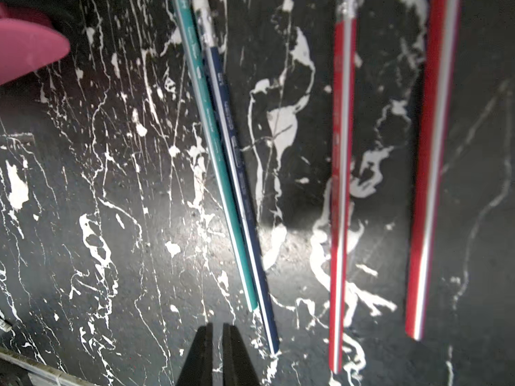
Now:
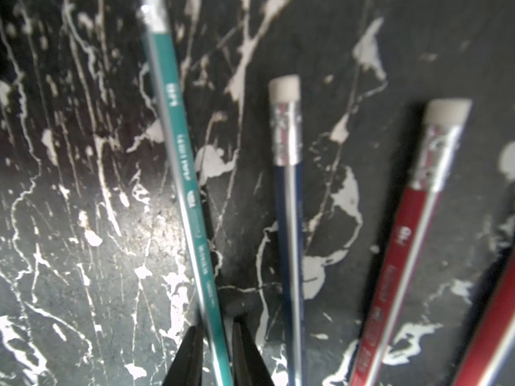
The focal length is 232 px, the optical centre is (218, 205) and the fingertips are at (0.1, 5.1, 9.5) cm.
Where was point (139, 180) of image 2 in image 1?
[168, 75]
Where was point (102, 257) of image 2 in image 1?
[147, 144]
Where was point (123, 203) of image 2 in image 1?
[159, 96]
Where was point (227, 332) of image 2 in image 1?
[236, 192]
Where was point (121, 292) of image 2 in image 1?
[160, 172]
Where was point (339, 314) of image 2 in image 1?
[313, 155]
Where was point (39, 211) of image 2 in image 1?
[108, 116]
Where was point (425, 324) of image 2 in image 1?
[380, 149]
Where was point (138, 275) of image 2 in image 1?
[171, 154]
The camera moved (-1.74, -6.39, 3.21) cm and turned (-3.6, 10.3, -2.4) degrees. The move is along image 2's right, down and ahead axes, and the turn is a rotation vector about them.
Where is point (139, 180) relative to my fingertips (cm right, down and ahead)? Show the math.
Match in image 1: (168, 75)
Lens distortion: small, but non-square pixels can throw off triangulation
Depth: about 7.7 cm
Right of the camera = (x - centre x) * depth / focal length = (139 - 218) * 7.7 / 232 = -2.6 cm
Down from the camera = (y - centre y) * depth / focal length = (180 - 205) * 7.7 / 232 = -0.8 cm
Offset = (right, down, depth) - fingertips = (-2.6, -0.8, 7.7) - (0.1, 5.1, 9.5) = (-2.7, -5.9, -1.8) cm
Between the fingers? no
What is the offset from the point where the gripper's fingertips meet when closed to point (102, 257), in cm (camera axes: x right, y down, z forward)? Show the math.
Match in image 1: (147, 144)
Lens distortion: small
Corrected for the turn = (147, 144) rotated by (3.6, -10.3, 2.4) degrees = (99, 119)
Parallax in y = 119 - 257 = -138 px
Pixels from centre = 119 - 205 = -86 px
Depth = (focal length * move down - pixels from centre * move ahead) / parallax = (232 * (-6.39) - (-86) * 3.21) / (-138) = (-1482.48 - (-276.06)) / (-138) = -1206.42 / (-138) = 8.7 cm
Right of the camera: about -4.3 cm
Down from the camera: about 1.8 cm
Offset = (right, down, depth) - fingertips = (-4.3, 1.8, 8.7) - (0.1, 5.1, 9.5) = (-4.4, -3.3, -0.8) cm
Between the fingers? no
